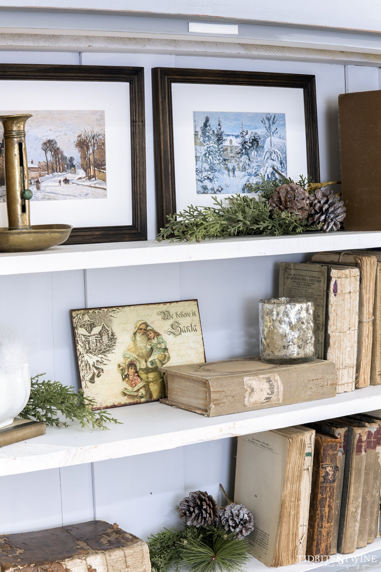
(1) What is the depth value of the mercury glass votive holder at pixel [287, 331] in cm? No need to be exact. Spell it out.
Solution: One hundred thirty centimetres
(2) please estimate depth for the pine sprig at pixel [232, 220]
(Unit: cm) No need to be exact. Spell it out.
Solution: One hundred thirty-five centimetres
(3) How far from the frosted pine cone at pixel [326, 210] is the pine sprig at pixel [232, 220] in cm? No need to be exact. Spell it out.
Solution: Fourteen centimetres
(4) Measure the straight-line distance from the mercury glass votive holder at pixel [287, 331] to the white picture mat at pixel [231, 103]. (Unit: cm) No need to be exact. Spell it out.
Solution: Thirty-six centimetres
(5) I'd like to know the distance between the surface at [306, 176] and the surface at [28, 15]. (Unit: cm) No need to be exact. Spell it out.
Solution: Fifty-two centimetres
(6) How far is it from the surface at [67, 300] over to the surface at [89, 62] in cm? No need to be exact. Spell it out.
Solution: Thirty-four centimetres
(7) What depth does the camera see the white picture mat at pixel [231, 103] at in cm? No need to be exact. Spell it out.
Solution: One hundred thirty-nine centimetres
